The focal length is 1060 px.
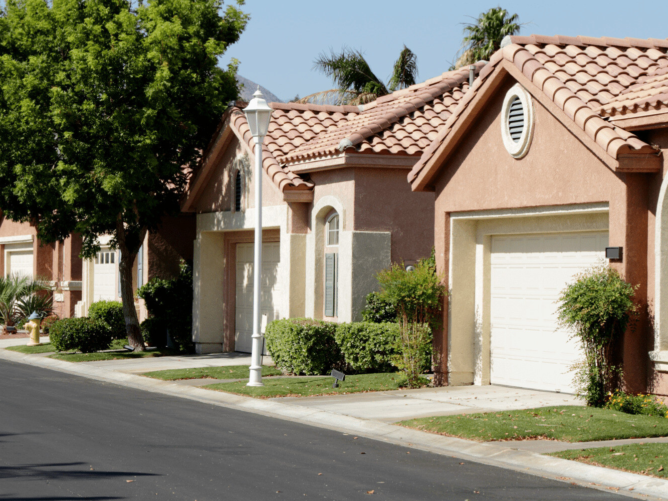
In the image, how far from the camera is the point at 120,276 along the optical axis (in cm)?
2706

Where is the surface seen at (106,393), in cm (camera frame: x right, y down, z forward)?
(-350, 220, 1649)

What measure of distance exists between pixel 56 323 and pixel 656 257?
15.2 meters

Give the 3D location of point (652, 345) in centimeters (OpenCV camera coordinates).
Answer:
(392, 117, 1290)

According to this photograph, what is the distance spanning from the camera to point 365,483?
904 centimetres

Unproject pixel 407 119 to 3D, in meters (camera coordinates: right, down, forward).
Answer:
(1.37, -2.44, 19.78)

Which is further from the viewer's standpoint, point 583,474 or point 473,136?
point 473,136

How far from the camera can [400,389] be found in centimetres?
1612

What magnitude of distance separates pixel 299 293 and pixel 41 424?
318 inches

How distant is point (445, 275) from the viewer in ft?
54.3

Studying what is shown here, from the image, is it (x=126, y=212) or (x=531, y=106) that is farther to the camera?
(x=126, y=212)

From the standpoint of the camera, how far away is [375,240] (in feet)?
61.5

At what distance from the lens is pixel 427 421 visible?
12595 millimetres

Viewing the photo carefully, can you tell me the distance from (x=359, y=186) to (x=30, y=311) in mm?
15947

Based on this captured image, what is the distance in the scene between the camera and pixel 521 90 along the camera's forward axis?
14841mm

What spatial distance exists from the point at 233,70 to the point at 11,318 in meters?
13.1

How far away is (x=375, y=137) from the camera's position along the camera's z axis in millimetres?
18923

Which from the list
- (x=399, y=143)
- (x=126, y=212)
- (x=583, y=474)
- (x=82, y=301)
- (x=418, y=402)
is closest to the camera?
(x=583, y=474)

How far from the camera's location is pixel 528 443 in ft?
36.2

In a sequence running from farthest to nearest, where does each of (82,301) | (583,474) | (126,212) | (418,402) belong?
(82,301) → (126,212) → (418,402) → (583,474)

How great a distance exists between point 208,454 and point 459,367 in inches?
266

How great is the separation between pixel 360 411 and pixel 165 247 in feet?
41.0

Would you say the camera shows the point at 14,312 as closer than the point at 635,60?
No
